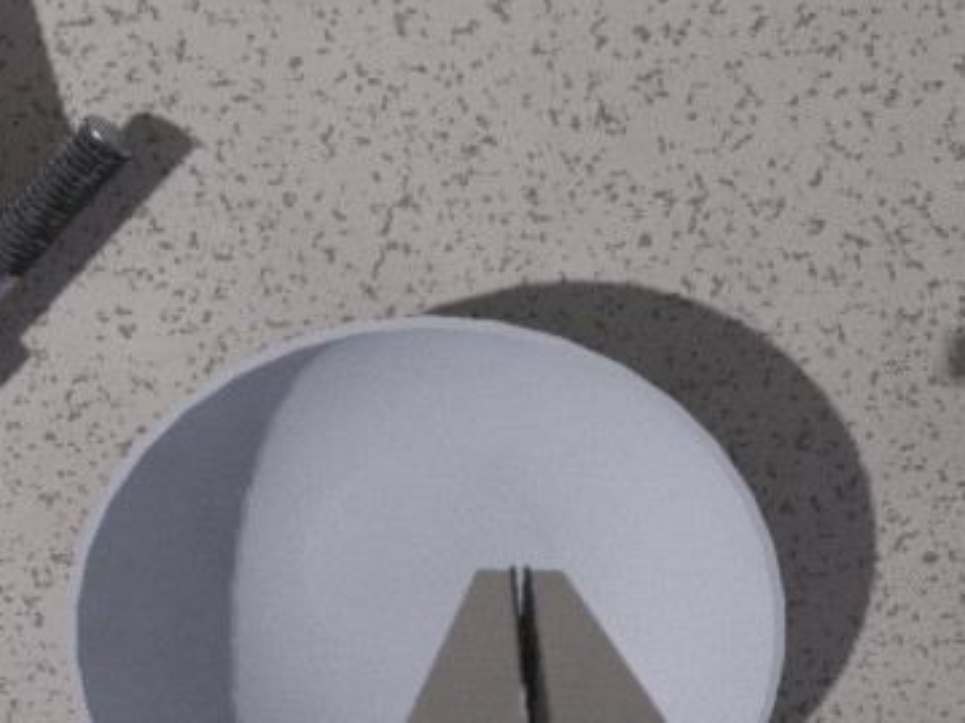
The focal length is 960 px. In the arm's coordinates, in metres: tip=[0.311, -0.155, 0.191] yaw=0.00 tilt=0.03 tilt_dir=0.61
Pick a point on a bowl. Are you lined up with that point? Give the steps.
Bowl: at (385, 517)
Going straight down, the gripper lands at: (480, 336)
Gap right in the picture ≈ -0.026 m
Gap up in the picture ≈ -0.069 m
Picture right, in the arm's axes = (cos(yaw), sin(yaw)) = (cos(0.00), sin(0.00)) = (1.000, 0.000)
Picture up, in the arm's axes = (-sin(yaw), cos(yaw)) = (0.000, 1.000)
Move = gap right × picture right + gap up × picture up = -0.026 × (1.000, 0.000) + (-0.069) × (0.000, 1.000) = (-0.026, -0.069) m
Goal = tip + move = (0.311, -0.155) + (-0.026, -0.069) = (0.285, -0.224) m
Length of the move = √((-0.026)² + (-0.069)²) = 0.074 m
Lined up (within 0.02 m)? 0.074 ≥ 0.02, so no
